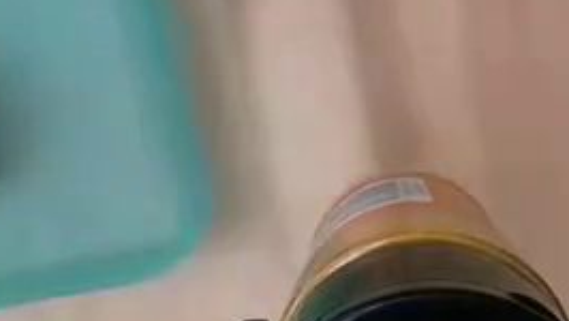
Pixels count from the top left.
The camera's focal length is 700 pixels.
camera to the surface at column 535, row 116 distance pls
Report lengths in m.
0.282m
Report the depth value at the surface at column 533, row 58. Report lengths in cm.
28.3cm
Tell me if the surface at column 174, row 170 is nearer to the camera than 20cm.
No
